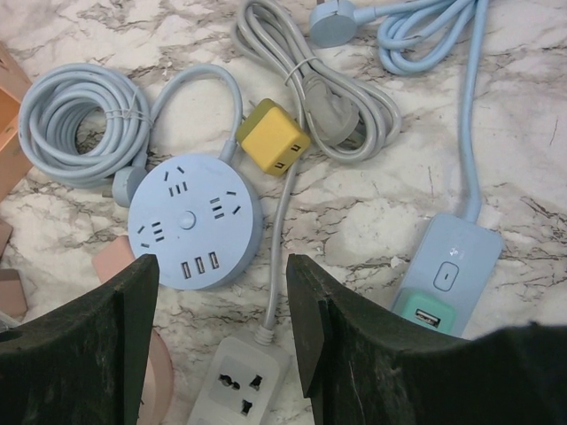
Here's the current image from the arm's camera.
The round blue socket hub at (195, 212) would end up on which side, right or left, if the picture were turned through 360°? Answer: left
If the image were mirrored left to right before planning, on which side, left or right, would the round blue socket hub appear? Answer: right
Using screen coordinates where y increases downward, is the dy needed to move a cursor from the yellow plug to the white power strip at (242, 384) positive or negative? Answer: positive
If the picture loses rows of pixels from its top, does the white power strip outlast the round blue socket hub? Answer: yes
